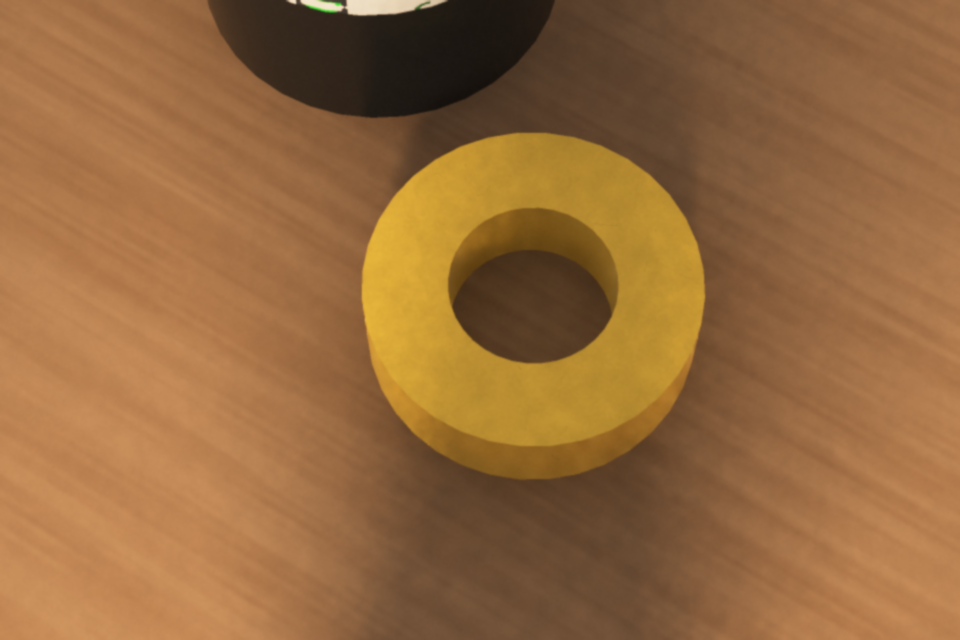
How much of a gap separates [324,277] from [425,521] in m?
0.054

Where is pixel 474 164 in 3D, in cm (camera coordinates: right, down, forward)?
(-0.1, -3.0, 38.7)

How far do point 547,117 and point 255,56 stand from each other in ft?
0.199

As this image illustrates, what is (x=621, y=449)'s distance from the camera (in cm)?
38.1

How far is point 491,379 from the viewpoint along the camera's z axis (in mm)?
370

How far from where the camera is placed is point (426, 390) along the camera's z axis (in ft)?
1.211

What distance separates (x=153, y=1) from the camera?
1.391 ft

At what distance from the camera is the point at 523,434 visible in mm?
366

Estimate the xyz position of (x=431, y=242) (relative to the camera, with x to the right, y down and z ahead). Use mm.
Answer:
(-9, -15, 381)

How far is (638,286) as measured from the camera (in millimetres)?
377

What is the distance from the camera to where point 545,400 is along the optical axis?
36.8 cm

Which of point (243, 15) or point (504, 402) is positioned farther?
point (243, 15)

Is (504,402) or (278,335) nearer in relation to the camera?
(504,402)

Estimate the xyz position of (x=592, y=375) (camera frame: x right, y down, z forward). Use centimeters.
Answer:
(2.1, 1.0, 37.0)

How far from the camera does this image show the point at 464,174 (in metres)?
0.386

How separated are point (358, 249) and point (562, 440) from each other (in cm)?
6.4

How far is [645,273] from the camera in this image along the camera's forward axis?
0.378 m

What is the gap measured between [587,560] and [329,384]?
0.061m

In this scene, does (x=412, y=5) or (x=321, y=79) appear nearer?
(x=412, y=5)

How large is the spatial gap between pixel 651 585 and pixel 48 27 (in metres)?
0.171

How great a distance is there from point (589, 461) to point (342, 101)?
0.091 meters
